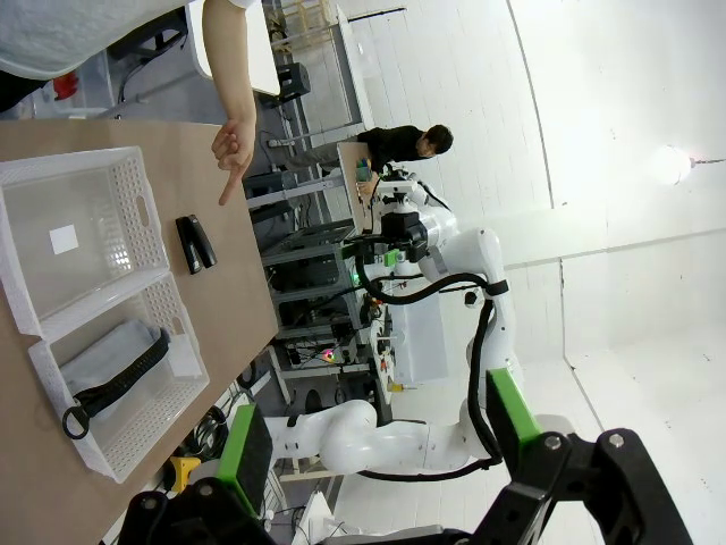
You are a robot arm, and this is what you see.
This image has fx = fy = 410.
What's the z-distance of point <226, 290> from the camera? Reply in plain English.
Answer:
From the lens, point <226, 290> is about 908 mm away.
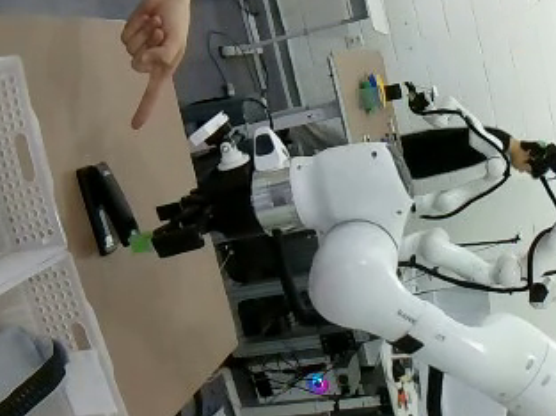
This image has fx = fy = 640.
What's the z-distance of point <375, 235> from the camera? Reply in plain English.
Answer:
From the lens, point <375, 235> is about 701 mm away.
